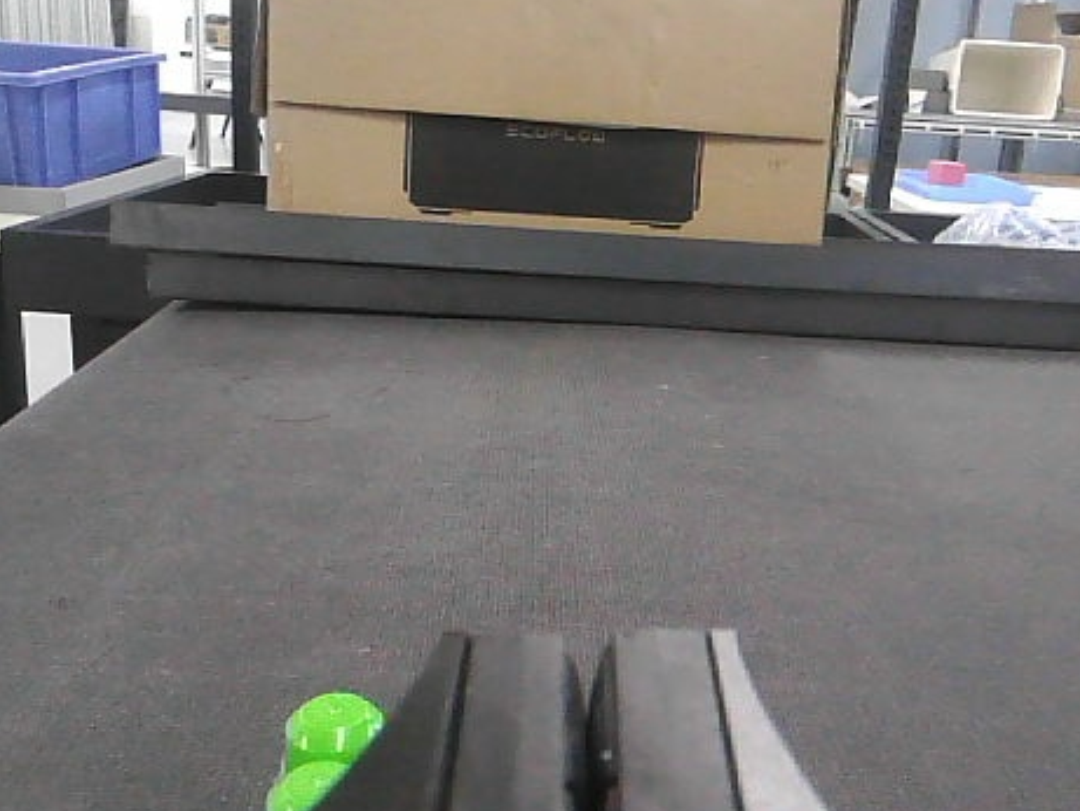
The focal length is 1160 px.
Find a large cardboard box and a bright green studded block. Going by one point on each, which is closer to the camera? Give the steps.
Large cardboard box: pixel (547, 92), depth ~ 91.2 cm
Bright green studded block: pixel (319, 748), depth ~ 31.8 cm
Depths: 31.8 < 91.2
Answer: bright green studded block
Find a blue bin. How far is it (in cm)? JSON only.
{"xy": [3, 113], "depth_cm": 139.7}
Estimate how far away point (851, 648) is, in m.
0.47
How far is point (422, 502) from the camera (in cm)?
58.5
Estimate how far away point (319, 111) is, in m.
0.91
